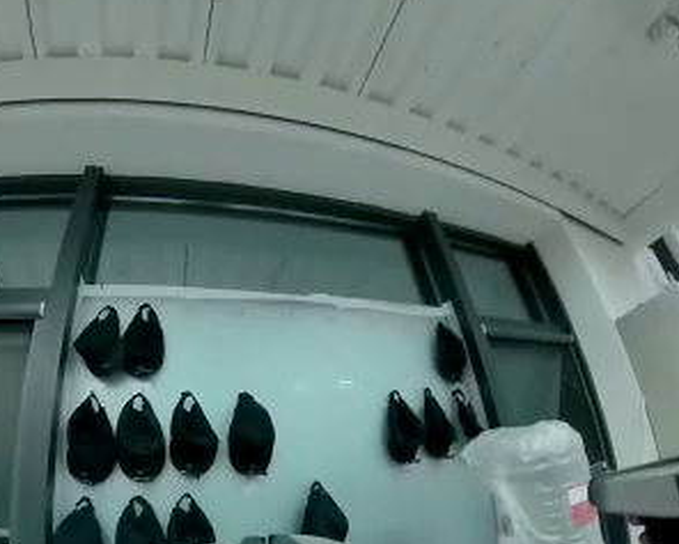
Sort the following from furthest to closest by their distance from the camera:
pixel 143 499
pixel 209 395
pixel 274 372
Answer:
pixel 274 372 > pixel 209 395 > pixel 143 499

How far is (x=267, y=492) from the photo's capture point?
91.3cm

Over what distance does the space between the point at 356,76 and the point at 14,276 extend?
1766mm

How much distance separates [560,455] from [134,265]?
160.5cm

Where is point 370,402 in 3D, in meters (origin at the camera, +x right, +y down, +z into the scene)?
(0.130, 0.492, 1.266)

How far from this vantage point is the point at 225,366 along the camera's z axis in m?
1.12

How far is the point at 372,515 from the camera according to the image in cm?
100.1

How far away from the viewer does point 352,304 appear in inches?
59.79

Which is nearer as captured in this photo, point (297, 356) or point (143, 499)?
point (143, 499)

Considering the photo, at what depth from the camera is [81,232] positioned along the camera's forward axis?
108.8cm

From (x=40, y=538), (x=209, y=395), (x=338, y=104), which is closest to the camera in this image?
(x=40, y=538)

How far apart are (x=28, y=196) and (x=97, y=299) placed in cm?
74.0

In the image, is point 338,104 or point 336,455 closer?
point 336,455

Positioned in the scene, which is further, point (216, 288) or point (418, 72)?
point (418, 72)

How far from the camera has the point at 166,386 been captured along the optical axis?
987 mm

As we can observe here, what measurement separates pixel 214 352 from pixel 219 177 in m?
0.86

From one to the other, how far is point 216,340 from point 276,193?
844mm

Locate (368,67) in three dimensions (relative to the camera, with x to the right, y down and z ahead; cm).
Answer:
(15.8, -97.6, 164.5)

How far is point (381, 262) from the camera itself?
1.92 m

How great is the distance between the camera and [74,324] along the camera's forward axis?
955mm

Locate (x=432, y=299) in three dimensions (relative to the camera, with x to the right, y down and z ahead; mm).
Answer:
(489, 134, 1846)

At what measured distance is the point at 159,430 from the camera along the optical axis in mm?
848

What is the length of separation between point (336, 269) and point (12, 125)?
157.8 cm
